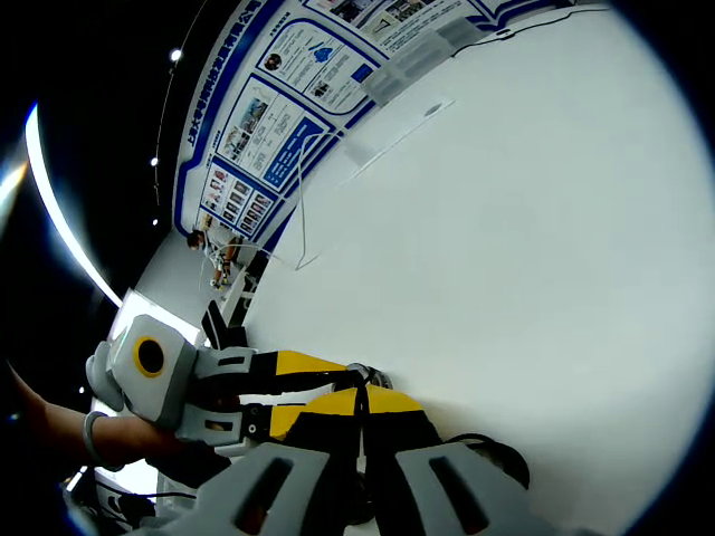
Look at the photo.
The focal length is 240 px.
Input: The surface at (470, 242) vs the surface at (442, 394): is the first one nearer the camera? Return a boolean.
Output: False
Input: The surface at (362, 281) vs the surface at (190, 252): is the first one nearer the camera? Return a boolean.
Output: True
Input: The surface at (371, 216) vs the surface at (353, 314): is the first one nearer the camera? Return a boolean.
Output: False
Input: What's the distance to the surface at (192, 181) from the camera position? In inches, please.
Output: Roughly 102.4in
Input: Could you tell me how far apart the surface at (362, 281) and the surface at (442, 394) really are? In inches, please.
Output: Roughly 5.6in
